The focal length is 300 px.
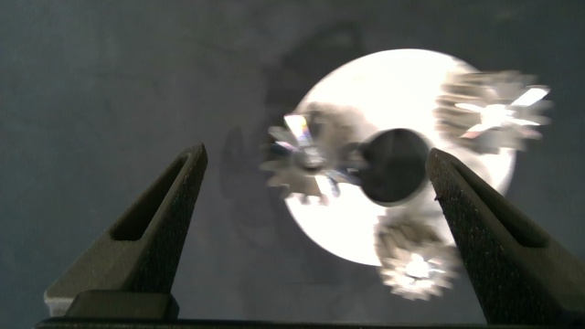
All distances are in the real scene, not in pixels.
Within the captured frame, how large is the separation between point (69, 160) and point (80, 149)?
0.038 feet

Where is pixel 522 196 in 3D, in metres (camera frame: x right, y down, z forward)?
(0.151, 0.022, 0.193)

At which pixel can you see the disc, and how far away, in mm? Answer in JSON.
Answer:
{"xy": [439, 78], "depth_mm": 165}

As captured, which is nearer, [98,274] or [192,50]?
[98,274]

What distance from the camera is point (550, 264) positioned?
0.073 m

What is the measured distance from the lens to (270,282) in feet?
0.709

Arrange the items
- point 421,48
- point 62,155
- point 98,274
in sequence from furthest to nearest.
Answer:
1. point 62,155
2. point 421,48
3. point 98,274

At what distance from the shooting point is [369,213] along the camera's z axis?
0.193m

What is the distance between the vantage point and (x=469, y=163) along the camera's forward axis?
0.182 metres

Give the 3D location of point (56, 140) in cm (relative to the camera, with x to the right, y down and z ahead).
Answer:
(-14.9, -1.5, 18.5)

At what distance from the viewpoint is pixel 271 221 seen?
201 millimetres

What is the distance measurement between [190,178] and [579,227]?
25.1 cm

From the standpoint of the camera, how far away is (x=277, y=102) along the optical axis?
0.177m

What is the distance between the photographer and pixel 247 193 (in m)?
0.195

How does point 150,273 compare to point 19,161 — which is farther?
point 19,161

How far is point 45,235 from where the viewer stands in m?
0.206

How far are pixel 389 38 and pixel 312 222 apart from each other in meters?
0.120

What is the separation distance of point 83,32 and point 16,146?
8.8cm
